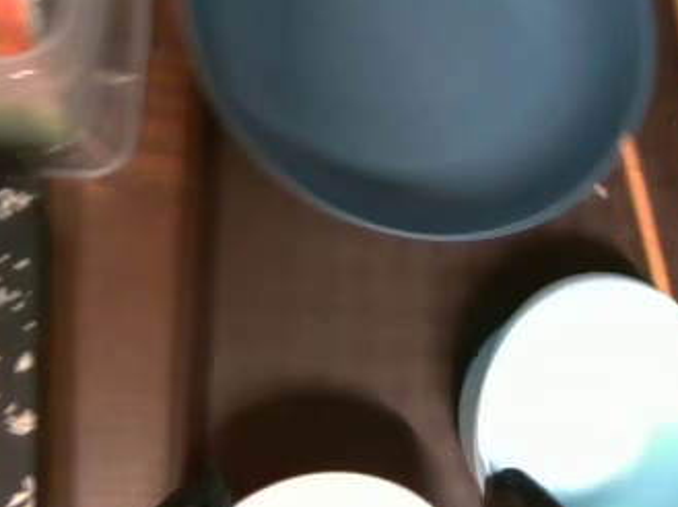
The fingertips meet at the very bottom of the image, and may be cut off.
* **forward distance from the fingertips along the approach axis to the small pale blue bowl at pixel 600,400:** 0.18 meters
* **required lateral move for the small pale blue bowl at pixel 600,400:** right
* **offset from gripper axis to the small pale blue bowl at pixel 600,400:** right 0.11 meters, down 0.12 meters
